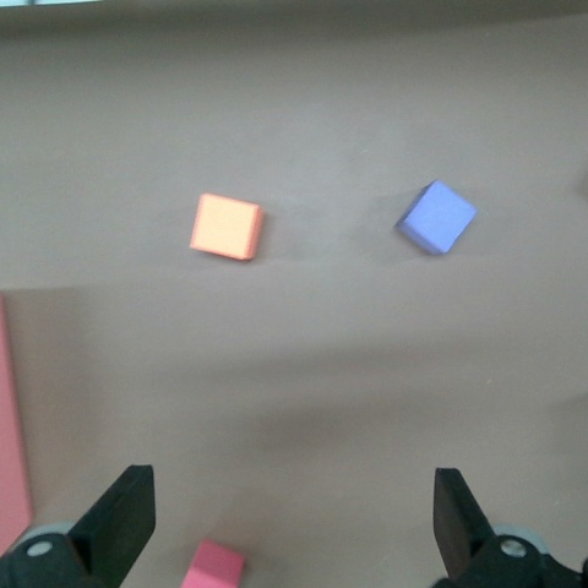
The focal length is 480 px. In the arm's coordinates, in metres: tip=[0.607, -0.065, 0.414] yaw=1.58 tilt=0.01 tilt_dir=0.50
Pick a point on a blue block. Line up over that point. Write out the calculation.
Blue block: at (437, 217)
Going straight down, the gripper lands at: (315, 315)
Offset right in the image ≈ 0.137 m
Offset up in the image ≈ 0.112 m
Image right, in the arm's axes = (cos(yaw), sin(yaw)) = (cos(1.58), sin(1.58)) = (-0.009, 1.000)
Image up, in the arm's axes = (-sin(yaw), cos(yaw)) = (-1.000, -0.009)
Move = offset right * image right + offset up * image up = 0.137 * (-0.009, 1.000) + 0.112 * (-1.000, -0.009) = (-0.113, 0.136) m
Target = tip + move = (0.607, -0.065) + (-0.113, 0.136) = (0.494, 0.071) m
Length of the move = sqrt((-0.113)^2 + 0.136^2) = 0.177 m
Lined up before moving (within 0.02 m)? 0.177 >= 0.02, so no
